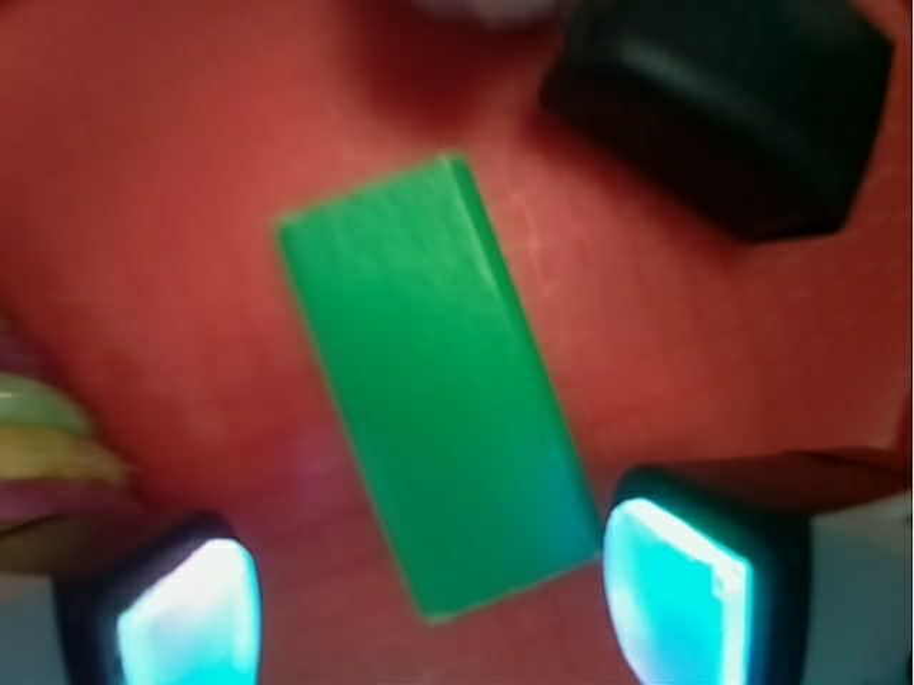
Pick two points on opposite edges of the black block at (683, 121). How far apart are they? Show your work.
Physical size ≈ 4.6 cm
Edge pixels: (567, 121), (880, 121)
Size in the image = 880 − 567 = 313 px
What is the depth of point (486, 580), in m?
0.06
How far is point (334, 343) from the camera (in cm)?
6.1
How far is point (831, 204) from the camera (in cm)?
6.1
